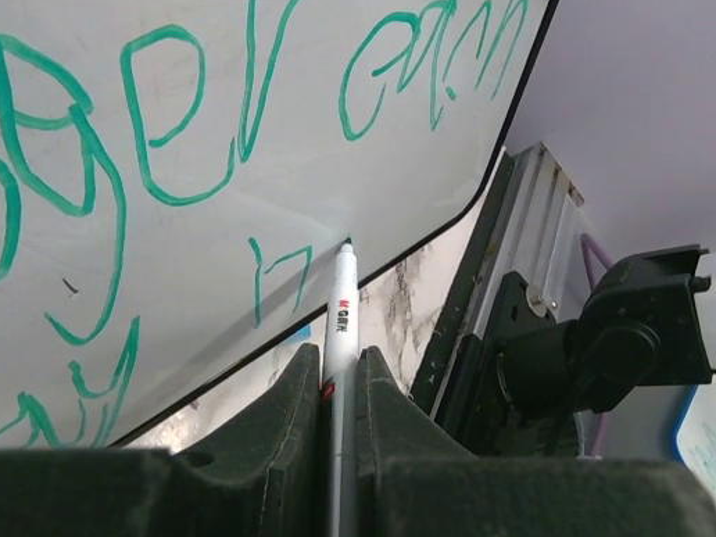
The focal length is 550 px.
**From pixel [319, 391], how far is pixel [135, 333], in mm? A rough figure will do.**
69 mm.

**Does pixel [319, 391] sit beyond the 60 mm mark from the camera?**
Yes.

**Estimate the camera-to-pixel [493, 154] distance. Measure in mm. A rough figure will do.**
259 mm.

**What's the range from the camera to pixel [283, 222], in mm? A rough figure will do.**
172 mm.

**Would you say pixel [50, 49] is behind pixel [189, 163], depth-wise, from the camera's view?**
No.

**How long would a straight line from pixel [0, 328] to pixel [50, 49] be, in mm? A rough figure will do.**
64 mm.

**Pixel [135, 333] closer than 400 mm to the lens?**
Yes.

